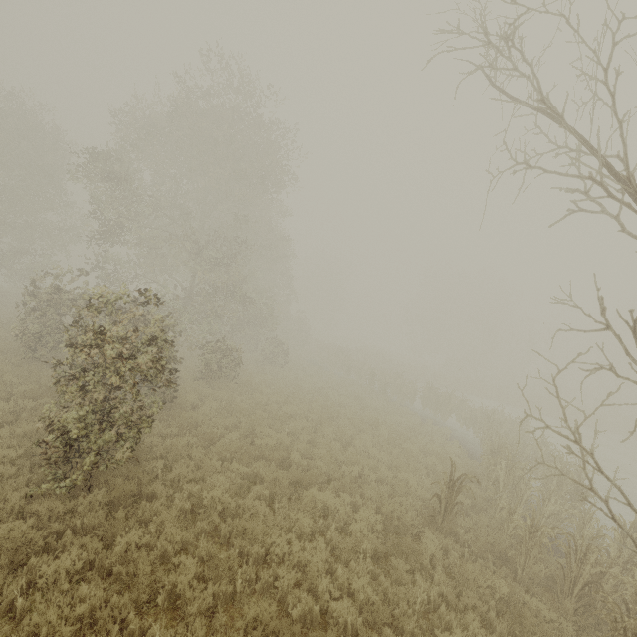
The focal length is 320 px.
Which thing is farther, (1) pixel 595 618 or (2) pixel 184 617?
(1) pixel 595 618

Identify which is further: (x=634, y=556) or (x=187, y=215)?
(x=187, y=215)

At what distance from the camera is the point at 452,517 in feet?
26.0

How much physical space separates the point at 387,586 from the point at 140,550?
4406 mm

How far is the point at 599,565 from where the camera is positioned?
6.27 metres

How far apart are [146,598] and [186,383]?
10345mm

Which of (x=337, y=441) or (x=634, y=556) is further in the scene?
(x=337, y=441)

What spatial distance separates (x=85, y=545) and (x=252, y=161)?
1887 centimetres

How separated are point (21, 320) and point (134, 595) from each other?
13.9 m

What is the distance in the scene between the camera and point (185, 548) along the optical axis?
5.99 metres

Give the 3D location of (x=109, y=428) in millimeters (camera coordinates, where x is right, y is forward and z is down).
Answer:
(-4273, 6527, 2254)

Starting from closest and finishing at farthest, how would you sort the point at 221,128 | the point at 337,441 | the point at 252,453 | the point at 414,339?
1. the point at 252,453
2. the point at 337,441
3. the point at 221,128
4. the point at 414,339

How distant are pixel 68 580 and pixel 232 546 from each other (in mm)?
2542

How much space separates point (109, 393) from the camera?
6621mm

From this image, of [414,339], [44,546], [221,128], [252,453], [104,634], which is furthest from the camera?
[414,339]

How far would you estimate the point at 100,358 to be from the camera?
6.73 m

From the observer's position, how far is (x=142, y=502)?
5789 millimetres

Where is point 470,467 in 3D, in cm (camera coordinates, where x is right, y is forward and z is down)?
(577, 1211, 566)

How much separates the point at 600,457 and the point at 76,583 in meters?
28.2
